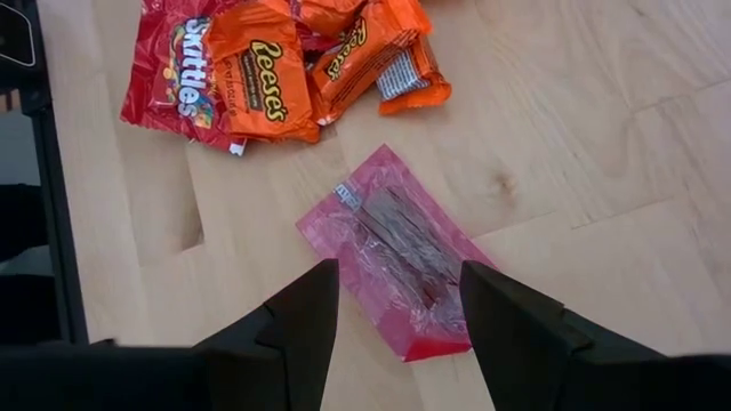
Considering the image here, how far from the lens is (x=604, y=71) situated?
0.606 feet

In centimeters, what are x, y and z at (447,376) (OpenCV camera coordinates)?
(3.9, 8.5, 18.5)

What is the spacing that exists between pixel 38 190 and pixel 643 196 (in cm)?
36.4

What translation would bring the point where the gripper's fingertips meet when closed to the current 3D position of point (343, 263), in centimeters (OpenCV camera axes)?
(-2.4, 1.1, 8.9)

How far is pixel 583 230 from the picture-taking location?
0.179 meters

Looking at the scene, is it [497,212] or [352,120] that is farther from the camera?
[352,120]

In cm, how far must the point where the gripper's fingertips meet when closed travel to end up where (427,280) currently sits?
8.2

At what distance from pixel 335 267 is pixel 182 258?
0.534 ft

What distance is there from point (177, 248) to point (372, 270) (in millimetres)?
123

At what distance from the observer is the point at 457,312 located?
0.183 metres

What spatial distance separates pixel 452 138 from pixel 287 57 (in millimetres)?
100

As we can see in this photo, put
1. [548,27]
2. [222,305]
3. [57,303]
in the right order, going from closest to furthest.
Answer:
[548,27] < [222,305] < [57,303]

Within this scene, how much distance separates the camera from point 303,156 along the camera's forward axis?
213mm

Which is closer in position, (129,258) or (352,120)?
(352,120)

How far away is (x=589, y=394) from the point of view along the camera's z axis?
5.4cm

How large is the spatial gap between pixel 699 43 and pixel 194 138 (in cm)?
27.1

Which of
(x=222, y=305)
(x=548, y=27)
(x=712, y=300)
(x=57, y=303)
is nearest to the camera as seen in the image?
(x=712, y=300)

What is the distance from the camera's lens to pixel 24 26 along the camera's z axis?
0.822 ft

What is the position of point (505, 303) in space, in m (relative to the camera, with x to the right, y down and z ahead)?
(0.029, 0.020, 0.078)

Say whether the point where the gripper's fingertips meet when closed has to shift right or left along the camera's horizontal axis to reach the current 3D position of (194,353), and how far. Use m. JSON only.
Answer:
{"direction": "left", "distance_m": 0.027}

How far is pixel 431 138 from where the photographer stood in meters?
0.199

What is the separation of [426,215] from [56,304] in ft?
0.796

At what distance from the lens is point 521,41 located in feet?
0.639

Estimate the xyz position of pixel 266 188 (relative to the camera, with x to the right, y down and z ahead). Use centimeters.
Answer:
(-6.0, -1.1, 21.6)

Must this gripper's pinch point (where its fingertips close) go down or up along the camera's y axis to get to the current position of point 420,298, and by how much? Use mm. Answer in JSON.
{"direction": "down", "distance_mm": 28}

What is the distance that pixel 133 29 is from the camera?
24.8 cm

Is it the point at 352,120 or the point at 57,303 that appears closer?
the point at 352,120
